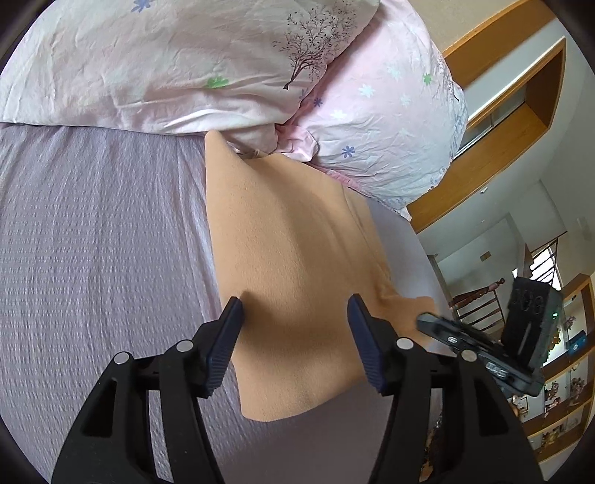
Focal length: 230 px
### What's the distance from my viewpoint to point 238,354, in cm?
12.1 centimeters

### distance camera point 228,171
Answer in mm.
176 millimeters

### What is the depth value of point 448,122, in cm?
34.7 centimeters

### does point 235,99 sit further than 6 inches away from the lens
yes

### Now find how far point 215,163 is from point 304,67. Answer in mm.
167 millimeters

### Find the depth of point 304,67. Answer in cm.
21.7 centimeters

